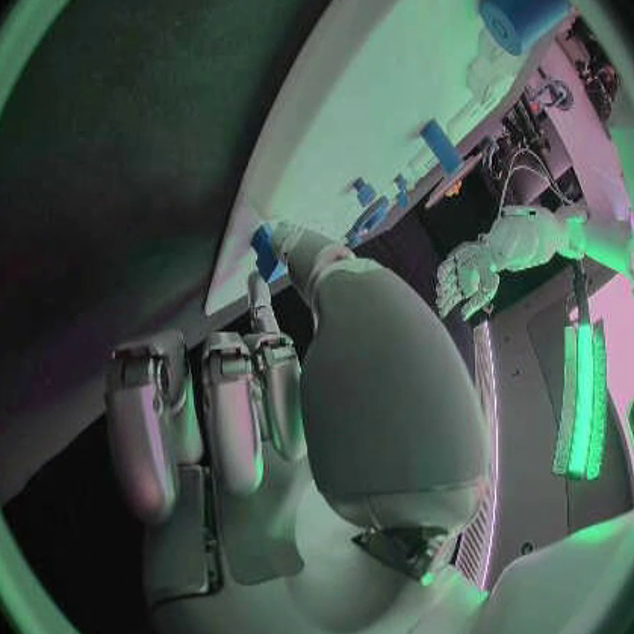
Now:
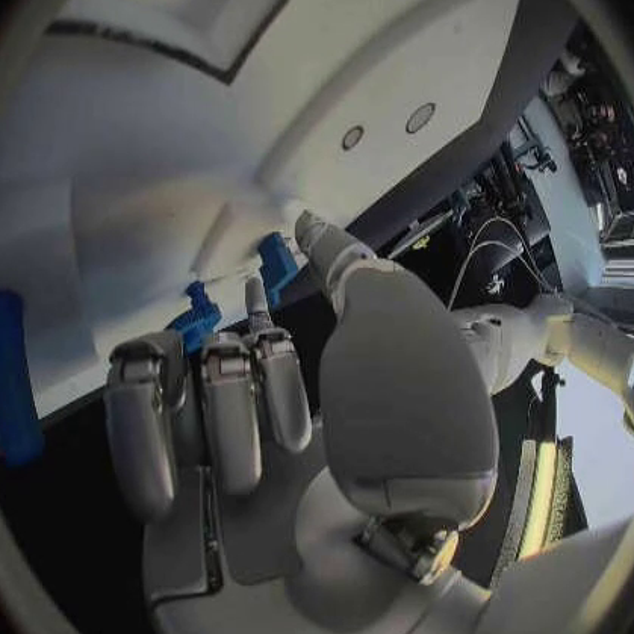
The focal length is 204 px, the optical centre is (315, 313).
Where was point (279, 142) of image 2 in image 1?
[455, 117]
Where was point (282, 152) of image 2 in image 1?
[456, 120]
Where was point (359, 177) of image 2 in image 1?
[461, 130]
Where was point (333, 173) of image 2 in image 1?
[459, 128]
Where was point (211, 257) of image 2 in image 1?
[421, 159]
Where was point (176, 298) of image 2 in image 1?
[386, 186]
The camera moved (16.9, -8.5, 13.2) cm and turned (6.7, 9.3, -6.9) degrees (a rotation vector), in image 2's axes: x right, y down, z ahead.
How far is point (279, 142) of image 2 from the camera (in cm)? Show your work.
Same point in image 1: (455, 117)
Lens distortion: too large to triangulate
Depth by eye: about 7.4 cm
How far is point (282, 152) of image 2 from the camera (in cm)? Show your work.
Same point in image 1: (456, 120)
Lens distortion: too large to triangulate
Depth by eye: about 7.7 cm
